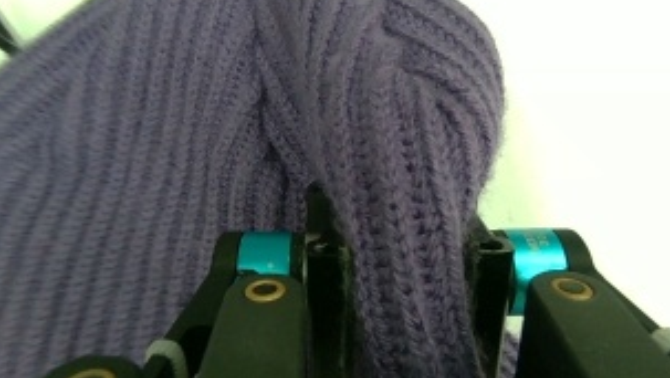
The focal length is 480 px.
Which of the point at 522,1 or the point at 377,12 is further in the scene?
the point at 522,1

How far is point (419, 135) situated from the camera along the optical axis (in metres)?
0.088

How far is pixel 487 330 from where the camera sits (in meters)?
0.083

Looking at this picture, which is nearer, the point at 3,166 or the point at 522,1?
the point at 3,166

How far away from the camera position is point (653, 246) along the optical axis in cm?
12.7

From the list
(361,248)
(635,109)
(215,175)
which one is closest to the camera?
(361,248)

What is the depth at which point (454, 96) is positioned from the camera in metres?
0.093

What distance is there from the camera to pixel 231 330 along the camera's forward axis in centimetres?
6.2

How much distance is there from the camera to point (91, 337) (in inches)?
3.96

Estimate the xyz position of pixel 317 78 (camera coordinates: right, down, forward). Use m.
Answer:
(-0.003, -0.021, 0.093)

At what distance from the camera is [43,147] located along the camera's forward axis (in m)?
0.111

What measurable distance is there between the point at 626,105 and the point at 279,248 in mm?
110

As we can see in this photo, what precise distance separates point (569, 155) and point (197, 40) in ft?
0.334

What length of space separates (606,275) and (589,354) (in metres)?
0.080

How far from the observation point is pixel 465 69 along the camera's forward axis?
95 mm

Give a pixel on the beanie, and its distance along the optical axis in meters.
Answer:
(202, 131), 0.107 meters

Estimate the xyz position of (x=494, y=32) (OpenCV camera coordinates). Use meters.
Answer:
(0.047, -0.046, 0.141)
